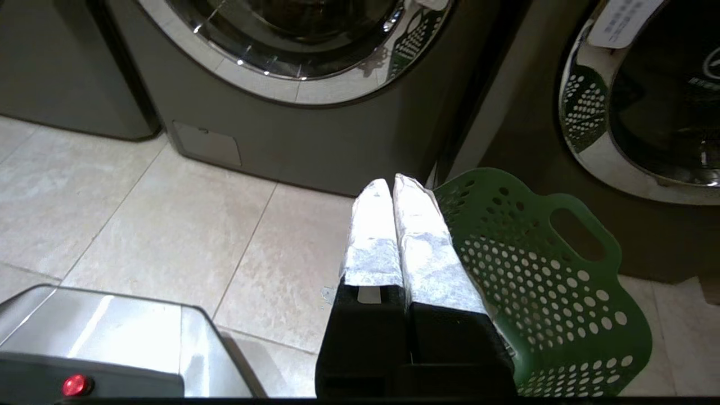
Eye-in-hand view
| pixel of the laundry basket | (540, 270) |
| estimated depth of the spot at pixel (236, 250) | 87.0 centimeters |
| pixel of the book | Not found |
| viewer distance to the spot at pixel (514, 216) | 70.3 centimeters |
